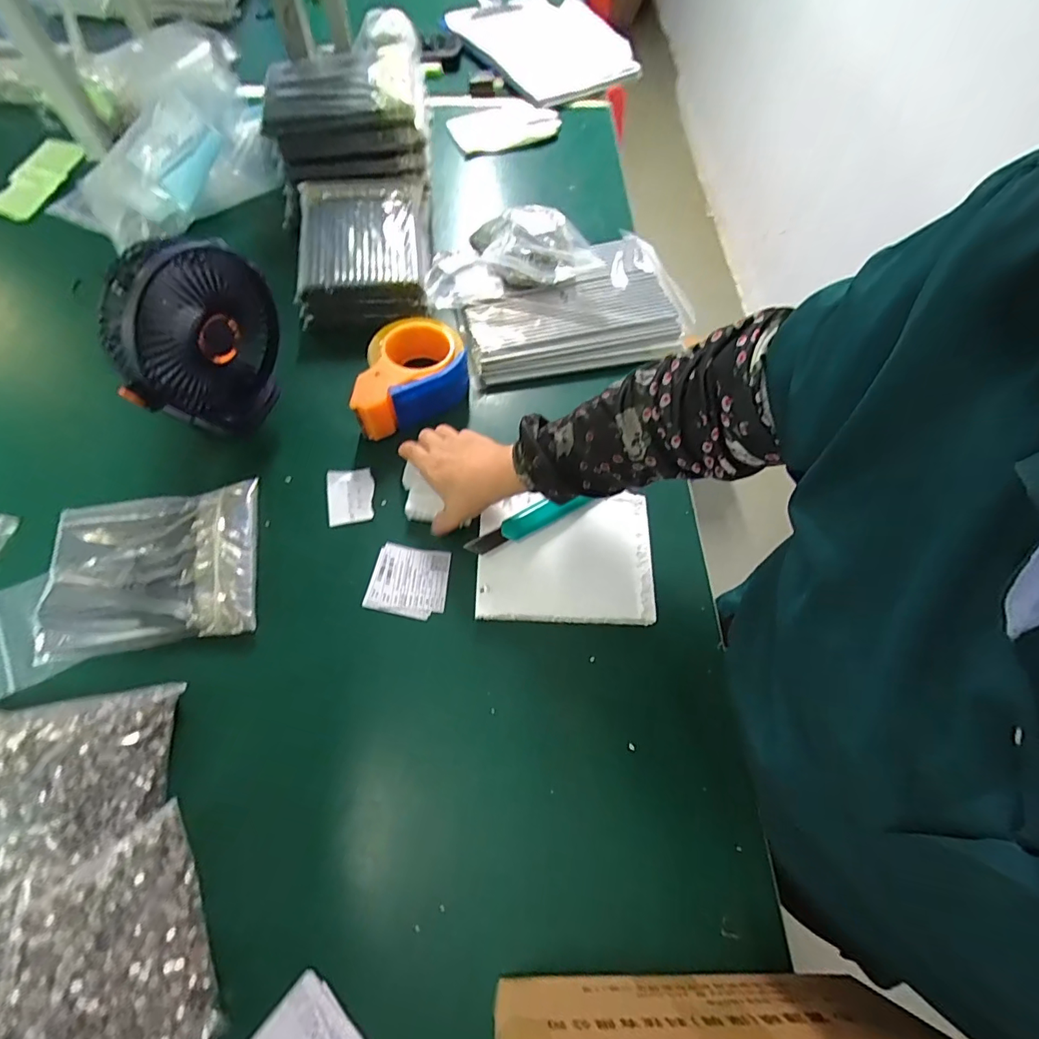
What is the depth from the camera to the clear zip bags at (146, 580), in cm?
46.0
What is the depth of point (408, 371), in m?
0.509
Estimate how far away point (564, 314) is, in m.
0.549
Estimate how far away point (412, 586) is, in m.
0.473
